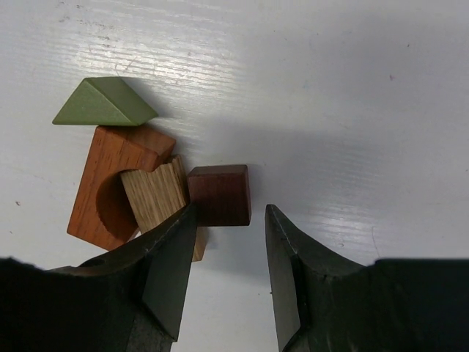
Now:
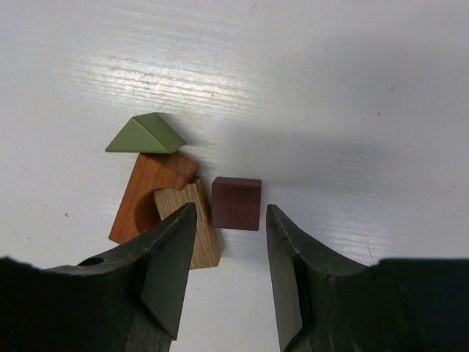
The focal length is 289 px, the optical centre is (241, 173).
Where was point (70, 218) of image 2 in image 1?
[23, 207]
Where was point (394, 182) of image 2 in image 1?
[404, 160]
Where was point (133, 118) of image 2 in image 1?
[86, 80]
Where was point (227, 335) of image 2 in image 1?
[213, 334]
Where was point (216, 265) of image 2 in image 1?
[200, 258]
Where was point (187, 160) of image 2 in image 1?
[160, 136]
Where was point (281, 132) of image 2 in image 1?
[273, 101]
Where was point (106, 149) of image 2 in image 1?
[54, 121]
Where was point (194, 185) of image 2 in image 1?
[170, 166]
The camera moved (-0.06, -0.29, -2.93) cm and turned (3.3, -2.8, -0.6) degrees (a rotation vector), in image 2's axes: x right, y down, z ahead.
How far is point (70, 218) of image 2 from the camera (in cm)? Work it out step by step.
Same point in image 1: (23, 207)
Lens distortion: small
Without the rotation = (23, 207) rotated by (-3.3, 2.8, 0.6) degrees = (42, 220)
Disparity in x = 42 - 70 = -28 px
Pixels from centre = 42 - 241 = -199 px
Depth = (focal length * move right - pixels from centre * move ahead) / disparity = (289 * (-0.06) - (-199) * (-2.93)) / (-28) = (-17.34 - 583.07) / (-28) = -600.41 / (-28) = 21.4 cm
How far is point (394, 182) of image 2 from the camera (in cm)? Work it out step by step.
Same point in image 1: (404, 160)
Lens distortion: small
Without the rotation = (404, 160) rotated by (-3.3, 2.8, 0.6) degrees = (423, 178)
Disparity in x = 423 - 394 = 29 px
Pixels from centre = 423 - 241 = 182 px
Depth = (focal length * move right - pixels from centre * move ahead) / disparity = (289 * (-0.06) - 182 * (-2.93)) / 29 = (-17.34 - (-533.26)) / 29 = 515.92 / 29 = 17.8 cm
